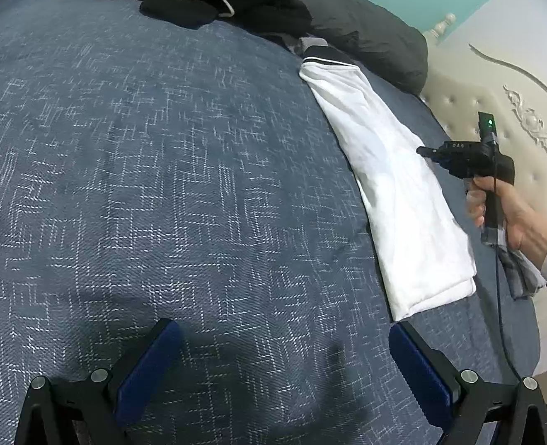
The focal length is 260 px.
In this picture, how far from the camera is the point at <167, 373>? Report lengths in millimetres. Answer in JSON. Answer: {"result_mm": 92}
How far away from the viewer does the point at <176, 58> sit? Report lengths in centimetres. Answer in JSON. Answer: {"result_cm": 21.1}
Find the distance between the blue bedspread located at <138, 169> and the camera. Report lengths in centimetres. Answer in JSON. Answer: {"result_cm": 13.0}
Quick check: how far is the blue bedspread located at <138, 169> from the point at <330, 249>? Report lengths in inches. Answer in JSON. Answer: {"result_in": 5.4}
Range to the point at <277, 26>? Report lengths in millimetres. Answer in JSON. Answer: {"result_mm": 393}
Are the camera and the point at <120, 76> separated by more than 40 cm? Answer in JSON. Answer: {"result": false}
